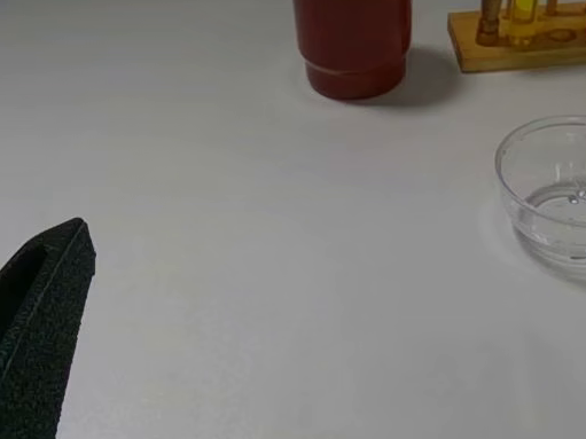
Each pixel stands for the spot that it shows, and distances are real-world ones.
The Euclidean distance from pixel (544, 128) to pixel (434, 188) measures 7.5 centimeters.
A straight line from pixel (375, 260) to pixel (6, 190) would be 24.1 centimeters long.
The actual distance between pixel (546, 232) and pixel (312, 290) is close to 12.8 centimeters.
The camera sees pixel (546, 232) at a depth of 38.7 centimeters.
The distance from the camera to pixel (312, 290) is 38.1 centimeters.
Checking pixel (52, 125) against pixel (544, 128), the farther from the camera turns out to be pixel (52, 125).
